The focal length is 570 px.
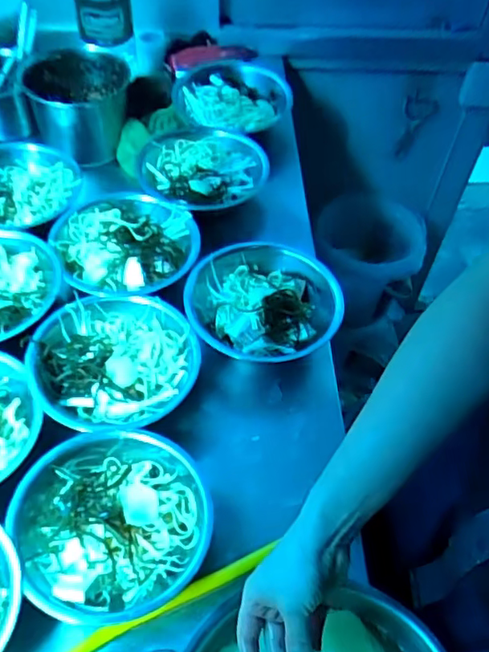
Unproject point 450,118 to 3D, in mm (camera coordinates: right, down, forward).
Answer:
(431, -420, 1284)

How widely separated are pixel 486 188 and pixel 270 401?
177.6cm

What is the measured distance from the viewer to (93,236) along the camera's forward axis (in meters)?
0.767

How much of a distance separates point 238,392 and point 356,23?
2.668 ft

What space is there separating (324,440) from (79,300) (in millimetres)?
329

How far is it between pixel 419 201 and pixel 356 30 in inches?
16.24

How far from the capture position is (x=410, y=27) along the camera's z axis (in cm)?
116.0

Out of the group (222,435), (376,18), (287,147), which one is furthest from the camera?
(376,18)

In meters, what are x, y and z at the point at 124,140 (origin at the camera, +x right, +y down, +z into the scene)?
(-0.180, -0.265, 0.908)

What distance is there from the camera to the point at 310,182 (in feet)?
4.489

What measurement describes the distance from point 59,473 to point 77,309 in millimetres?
207

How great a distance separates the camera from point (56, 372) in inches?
25.33

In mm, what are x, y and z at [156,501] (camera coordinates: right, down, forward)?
(-87, 175, 542)

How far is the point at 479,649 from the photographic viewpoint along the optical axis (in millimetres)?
387

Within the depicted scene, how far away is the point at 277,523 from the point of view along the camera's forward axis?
0.581 metres

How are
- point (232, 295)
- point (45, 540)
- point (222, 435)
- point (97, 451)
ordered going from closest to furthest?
point (45, 540) < point (97, 451) < point (222, 435) < point (232, 295)

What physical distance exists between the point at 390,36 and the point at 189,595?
1.080 metres

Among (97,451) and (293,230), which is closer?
(97,451)

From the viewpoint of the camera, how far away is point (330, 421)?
2.133 feet

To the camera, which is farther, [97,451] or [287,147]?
[287,147]

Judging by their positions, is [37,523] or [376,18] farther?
[376,18]

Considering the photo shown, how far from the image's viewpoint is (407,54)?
3.910ft

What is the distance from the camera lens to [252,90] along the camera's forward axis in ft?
3.289
